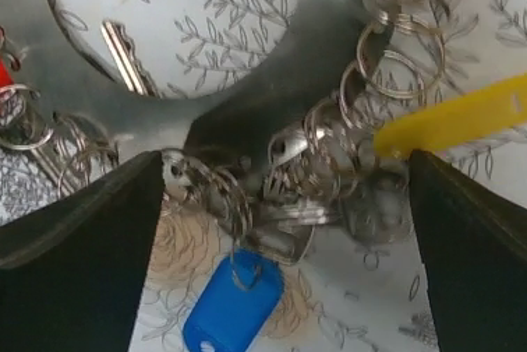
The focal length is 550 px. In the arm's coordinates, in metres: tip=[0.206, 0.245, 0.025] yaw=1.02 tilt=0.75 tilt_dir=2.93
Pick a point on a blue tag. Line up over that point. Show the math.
Blue tag: at (229, 313)
Spot straight below the gripper: (298, 153)
Gap right in the picture ≈ -0.020 m
Gap up in the picture ≈ -0.052 m
Picture right, in the arm's axes = (cos(yaw), sin(yaw)) = (cos(1.02), sin(1.02)) = (0.523, 0.852)
Picture up, in the arm's axes = (-sin(yaw), cos(yaw)) = (-0.852, 0.523)
Move = gap right · picture right + gap up · picture up = -0.020 · (0.523, 0.852) + (-0.052) · (-0.852, 0.523) = (0.034, -0.044) m
New position = tip + move = (0.206, 0.245) + (0.034, -0.044) = (0.240, 0.201) m
Length of the move = √(0.034² + (-0.044)²) = 0.056 m
Lined up already (within 0.02 m)? 0.056 ≥ 0.02, so no
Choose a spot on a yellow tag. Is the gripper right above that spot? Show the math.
Yellow tag: at (520, 99)
Spot straight below the gripper: (298, 153)
Gap right in the picture ≈ 0.060 m
Gap up in the picture ≈ 0.019 m
Picture right, in the arm's axes = (cos(yaw), sin(yaw)) = (cos(1.02), sin(1.02)) = (0.523, 0.852)
Picture up, in the arm's axes = (-sin(yaw), cos(yaw)) = (-0.852, 0.523)
Move = gap right · picture right + gap up · picture up = 0.060 · (0.523, 0.852) + 0.019 · (-0.852, 0.523) = (0.015, 0.061) m
New position = tip + move = (0.206, 0.245) + (0.015, 0.061) = (0.221, 0.306) m
Length of the move = √(0.015² + 0.061²) = 0.063 m
Lined up (within 0.02 m)? 0.063 ≥ 0.02, so no
